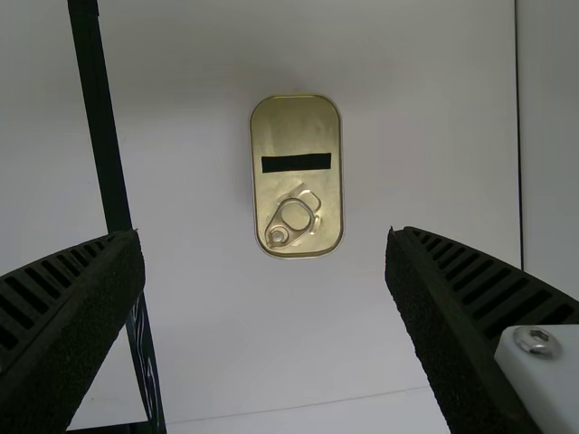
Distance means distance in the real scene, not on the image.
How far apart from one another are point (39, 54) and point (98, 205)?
111 millimetres

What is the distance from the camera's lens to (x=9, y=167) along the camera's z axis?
253mm

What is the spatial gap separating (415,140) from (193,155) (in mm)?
167

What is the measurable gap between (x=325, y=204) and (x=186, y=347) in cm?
15.9

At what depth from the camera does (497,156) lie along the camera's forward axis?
27.5cm

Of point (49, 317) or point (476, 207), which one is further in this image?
point (476, 207)

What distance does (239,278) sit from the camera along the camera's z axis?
0.894 feet

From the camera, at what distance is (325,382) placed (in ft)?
0.94

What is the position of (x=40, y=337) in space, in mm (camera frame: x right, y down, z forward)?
(-48, 23, 67)

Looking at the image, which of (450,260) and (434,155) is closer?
(450,260)

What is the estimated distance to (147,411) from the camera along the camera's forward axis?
280 millimetres

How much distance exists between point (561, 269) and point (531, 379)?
0.816ft

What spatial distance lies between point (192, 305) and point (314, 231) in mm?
118

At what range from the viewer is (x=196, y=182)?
0.26m

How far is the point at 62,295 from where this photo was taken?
0.263 feet

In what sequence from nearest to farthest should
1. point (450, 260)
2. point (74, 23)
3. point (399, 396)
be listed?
point (450, 260)
point (74, 23)
point (399, 396)

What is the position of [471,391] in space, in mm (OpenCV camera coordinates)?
(32, 31, 62)

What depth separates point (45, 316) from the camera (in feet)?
0.24

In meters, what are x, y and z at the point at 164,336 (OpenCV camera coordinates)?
(-0.098, 0.093, 0.274)

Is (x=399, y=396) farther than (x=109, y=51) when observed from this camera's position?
Yes

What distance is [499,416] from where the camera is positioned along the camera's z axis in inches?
2.12

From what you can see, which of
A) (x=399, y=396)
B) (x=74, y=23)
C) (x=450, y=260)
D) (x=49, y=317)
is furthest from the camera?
(x=399, y=396)

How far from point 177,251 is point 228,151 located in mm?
84
